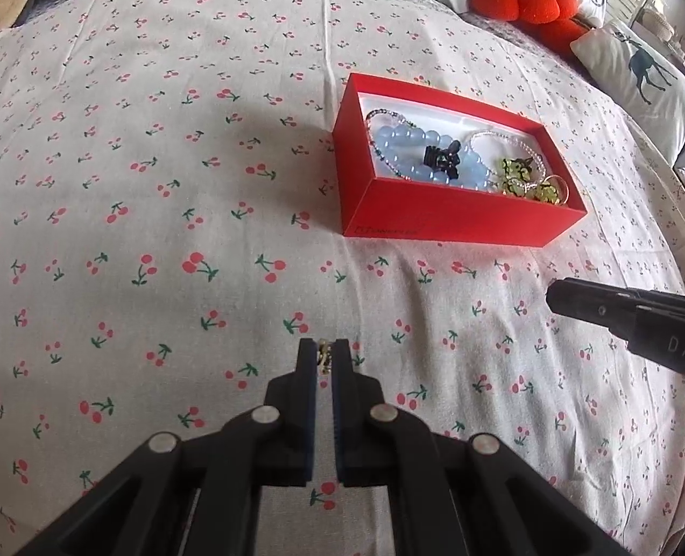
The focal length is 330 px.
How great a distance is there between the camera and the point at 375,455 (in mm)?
66

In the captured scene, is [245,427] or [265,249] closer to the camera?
[245,427]

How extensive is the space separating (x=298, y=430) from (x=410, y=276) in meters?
0.138

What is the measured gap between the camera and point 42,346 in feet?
0.378

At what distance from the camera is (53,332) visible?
12.0cm

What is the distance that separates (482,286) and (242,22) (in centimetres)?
34.0

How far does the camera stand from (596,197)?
0.304 meters

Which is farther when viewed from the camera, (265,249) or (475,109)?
(475,109)

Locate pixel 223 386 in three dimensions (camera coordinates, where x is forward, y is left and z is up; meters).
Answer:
(0.137, 0.053, -0.050)

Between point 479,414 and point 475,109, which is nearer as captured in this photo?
point 479,414

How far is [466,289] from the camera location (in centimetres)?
19.9

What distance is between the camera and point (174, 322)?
14.3 cm

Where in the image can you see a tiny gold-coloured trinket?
(324,356)

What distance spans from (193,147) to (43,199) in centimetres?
11.4

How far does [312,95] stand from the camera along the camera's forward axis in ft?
0.795

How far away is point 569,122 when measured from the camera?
14.69 inches

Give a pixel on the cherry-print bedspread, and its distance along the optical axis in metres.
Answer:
(121, 198), 0.162 metres

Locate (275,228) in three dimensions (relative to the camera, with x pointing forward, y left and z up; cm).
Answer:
(18.1, 3.7, 2.8)

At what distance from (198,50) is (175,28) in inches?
2.04
